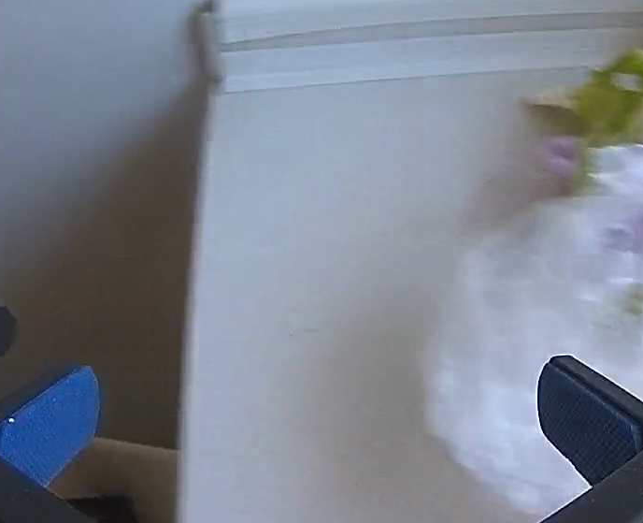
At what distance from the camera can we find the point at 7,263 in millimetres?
587

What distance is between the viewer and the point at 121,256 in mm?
590

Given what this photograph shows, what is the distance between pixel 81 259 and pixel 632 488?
0.573 metres

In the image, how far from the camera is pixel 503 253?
27.2 centimetres

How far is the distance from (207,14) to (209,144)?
0.286 ft

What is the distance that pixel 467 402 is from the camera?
243 mm

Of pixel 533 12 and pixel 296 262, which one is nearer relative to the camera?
pixel 296 262

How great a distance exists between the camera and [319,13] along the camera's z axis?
1.385 feet

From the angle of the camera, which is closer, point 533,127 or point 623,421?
point 623,421

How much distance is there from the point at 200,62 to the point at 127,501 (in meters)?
0.415

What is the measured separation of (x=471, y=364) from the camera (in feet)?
0.824

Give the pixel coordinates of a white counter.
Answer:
[320, 225]

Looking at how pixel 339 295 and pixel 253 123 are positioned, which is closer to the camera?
pixel 339 295

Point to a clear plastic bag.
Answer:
(516, 299)

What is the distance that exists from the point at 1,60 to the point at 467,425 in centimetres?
39.3

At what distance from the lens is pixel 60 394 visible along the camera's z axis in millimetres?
112

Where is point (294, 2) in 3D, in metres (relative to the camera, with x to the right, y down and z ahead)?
(-0.017, -0.161, 0.418)

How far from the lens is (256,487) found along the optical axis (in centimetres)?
26.8

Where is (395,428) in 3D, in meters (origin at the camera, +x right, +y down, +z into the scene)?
(0.030, 0.069, 0.282)
